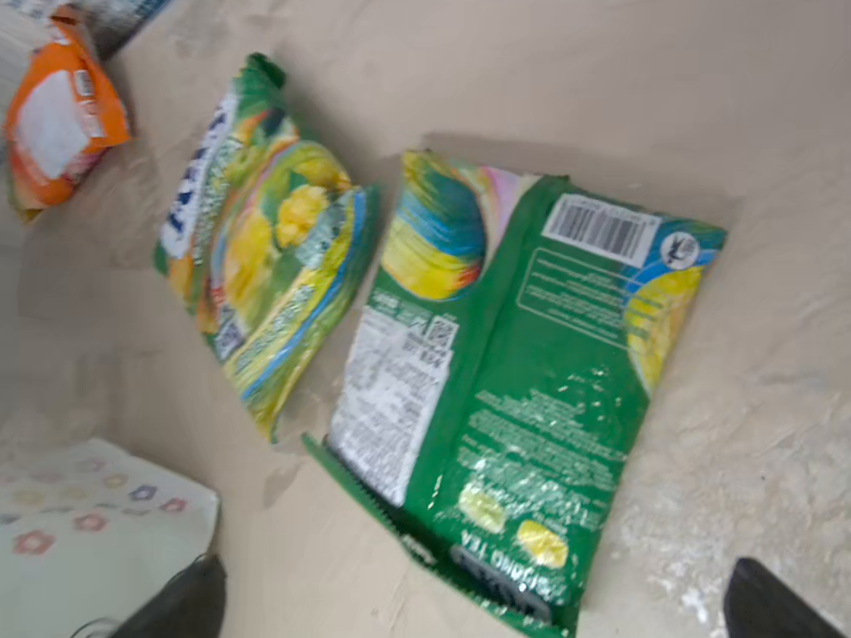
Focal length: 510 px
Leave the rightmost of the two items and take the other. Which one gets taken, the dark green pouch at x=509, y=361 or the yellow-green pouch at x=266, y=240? the yellow-green pouch
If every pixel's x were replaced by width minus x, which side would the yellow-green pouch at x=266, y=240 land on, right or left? right
